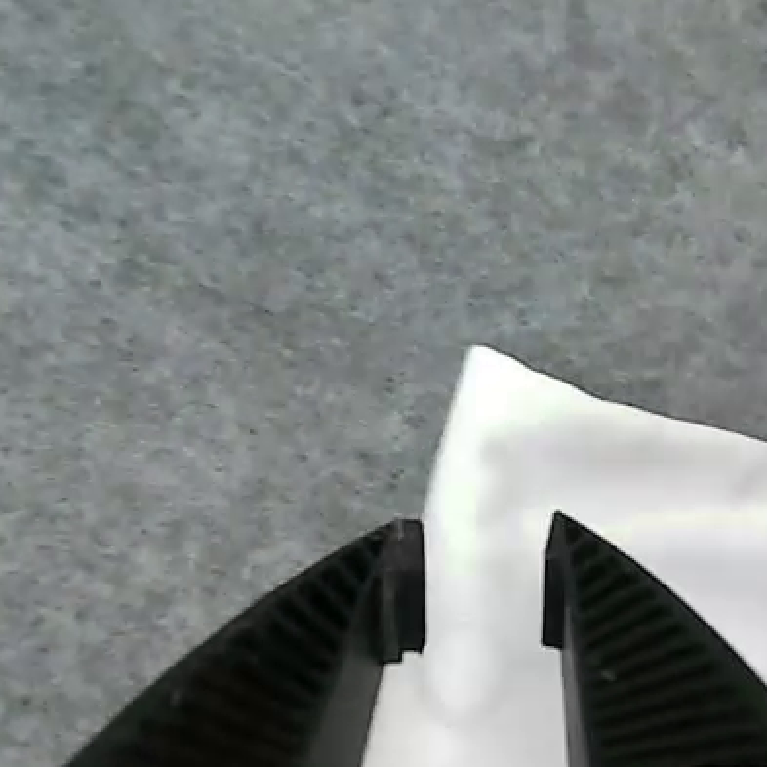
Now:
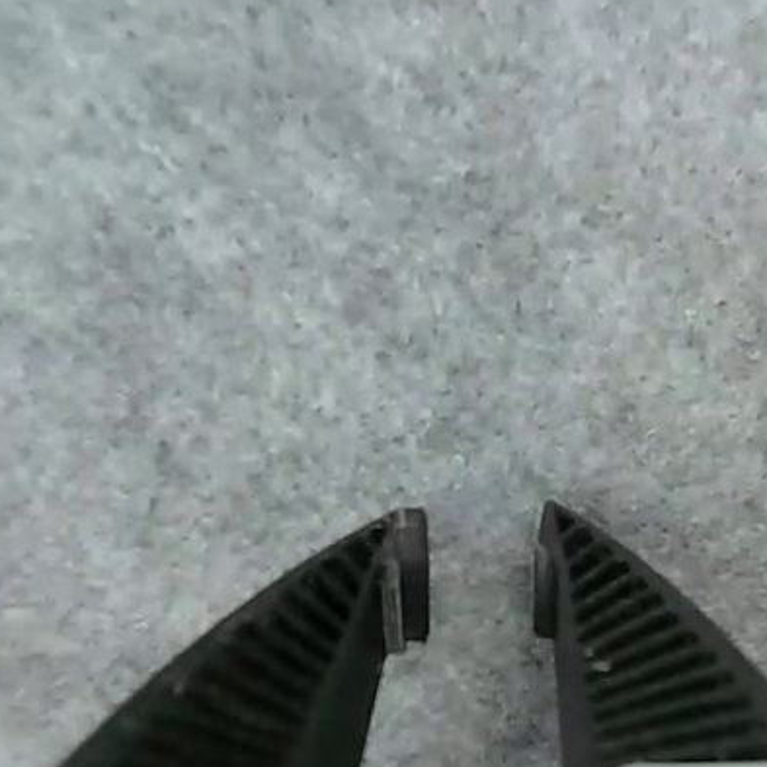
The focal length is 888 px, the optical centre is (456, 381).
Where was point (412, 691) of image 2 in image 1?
[162, 472]
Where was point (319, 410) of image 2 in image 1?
[30, 275]
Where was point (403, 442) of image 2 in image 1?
[100, 285]
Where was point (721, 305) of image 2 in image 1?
[315, 127]
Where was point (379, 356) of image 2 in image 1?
[64, 223]
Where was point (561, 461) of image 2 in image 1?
[225, 275]
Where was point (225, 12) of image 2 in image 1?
out of view
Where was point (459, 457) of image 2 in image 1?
[147, 288]
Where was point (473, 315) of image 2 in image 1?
[126, 176]
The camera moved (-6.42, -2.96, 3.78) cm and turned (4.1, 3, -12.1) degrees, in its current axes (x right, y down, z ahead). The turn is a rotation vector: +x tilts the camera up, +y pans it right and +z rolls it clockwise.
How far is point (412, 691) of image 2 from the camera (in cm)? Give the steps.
Match in image 1: (162, 472)
Lens distortion: small
With the camera's turn undone = (162, 472) rotated by (-4.1, -3, 12.1) degrees = (88, 468)
Parallax in x = 88 - 412 = -324 px
Pixels from centre = 88 - 456 = -368 px
Depth = (focal length × move right - pixels from centre × move ahead) / parallax = (888 × (-6.42) - (-368) × 3.78) / (-324) = (-5700.96 - (-1391.04)) / (-324) = -4309.92 / (-324) = 13.3 cm
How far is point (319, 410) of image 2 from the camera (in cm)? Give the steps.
Match in image 1: (30, 275)
Lens distortion: small
With the camera's turn undone = (30, 275) rotated by (-4.1, -3, 12.1) degrees = (2, 244)
Parallax in x = 2 - 319 = -317 px
Pixels from centre = 2 - 456 = -454 px
Depth = (focal length × move right - pixels from centre × move ahead) / parallax = (888 × (-6.42) - (-454) × 3.78) / (-317) = (-5700.96 - (-1716.12)) / (-317) = -3984.84 / (-317) = 12.6 cm
